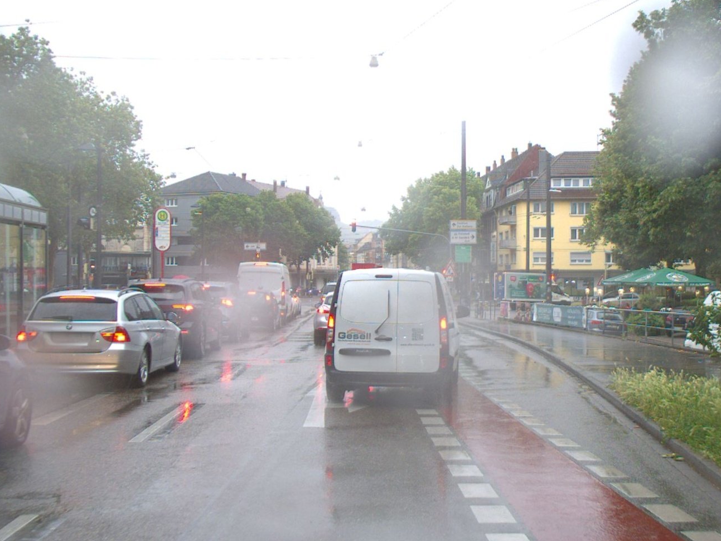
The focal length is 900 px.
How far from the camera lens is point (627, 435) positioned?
31.6 feet

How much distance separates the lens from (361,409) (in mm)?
11524

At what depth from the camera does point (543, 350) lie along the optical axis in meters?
22.7

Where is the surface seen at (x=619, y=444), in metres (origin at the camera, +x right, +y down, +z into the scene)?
(2.64, 1.69, 8.98)

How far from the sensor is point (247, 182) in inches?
2388

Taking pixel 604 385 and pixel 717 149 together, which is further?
pixel 717 149

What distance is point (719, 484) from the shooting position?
717cm

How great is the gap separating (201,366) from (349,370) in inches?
269

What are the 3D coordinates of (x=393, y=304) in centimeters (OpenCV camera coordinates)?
(42, 42, 1155)

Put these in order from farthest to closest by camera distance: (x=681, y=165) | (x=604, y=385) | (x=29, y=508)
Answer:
1. (x=681, y=165)
2. (x=604, y=385)
3. (x=29, y=508)

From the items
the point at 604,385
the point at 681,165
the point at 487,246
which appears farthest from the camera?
the point at 487,246

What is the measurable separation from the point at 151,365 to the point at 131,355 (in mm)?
888

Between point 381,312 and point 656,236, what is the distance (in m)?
23.6

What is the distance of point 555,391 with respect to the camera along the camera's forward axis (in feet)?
46.6

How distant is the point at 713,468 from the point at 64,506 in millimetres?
8874

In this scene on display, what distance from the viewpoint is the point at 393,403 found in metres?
11.5

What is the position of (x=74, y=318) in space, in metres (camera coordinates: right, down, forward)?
(-4.02, 0.65, 13.09)

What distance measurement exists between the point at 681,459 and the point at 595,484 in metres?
1.56

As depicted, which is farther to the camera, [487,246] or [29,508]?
[487,246]

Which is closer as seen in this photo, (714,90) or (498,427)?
(498,427)

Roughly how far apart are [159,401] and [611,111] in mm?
56547

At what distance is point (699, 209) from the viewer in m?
35.0

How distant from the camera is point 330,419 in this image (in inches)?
453
